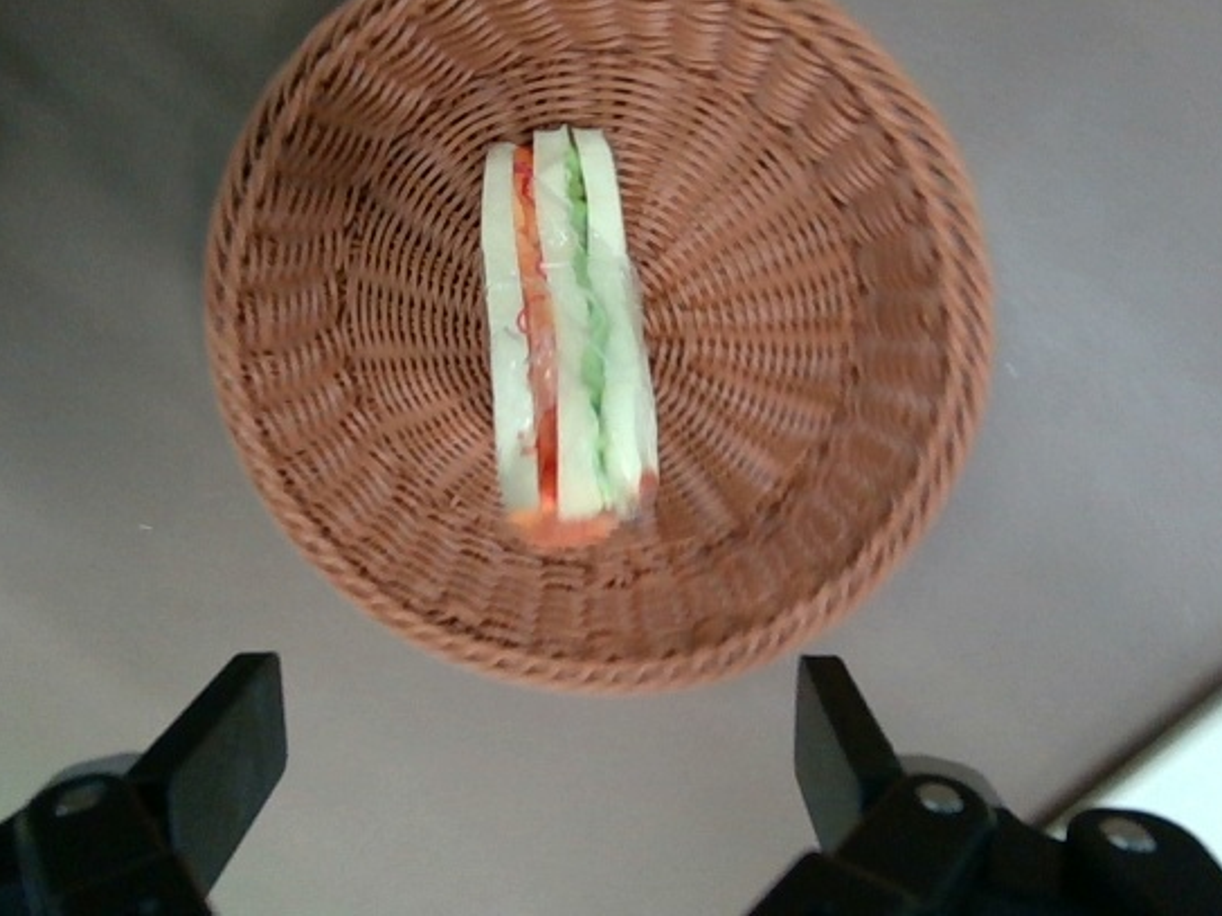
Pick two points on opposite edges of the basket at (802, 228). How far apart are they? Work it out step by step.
Real size ≈ 29.1 cm
Edge pixels: (208, 309), (989, 309)
Size in the image = 989 − 208 = 781 px
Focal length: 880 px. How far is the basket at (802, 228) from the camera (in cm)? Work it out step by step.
Distance from the camera = focal length × real size / size in the image = 880 × 29.1 / 781 = 32.8 cm
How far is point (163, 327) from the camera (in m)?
0.393
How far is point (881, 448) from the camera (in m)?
0.347
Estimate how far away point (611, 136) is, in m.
0.342
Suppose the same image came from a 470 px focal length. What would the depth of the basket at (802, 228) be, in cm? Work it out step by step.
Distance from the camera = focal length × real size / size in the image = 470 × 29.1 / 781 = 17.5 cm
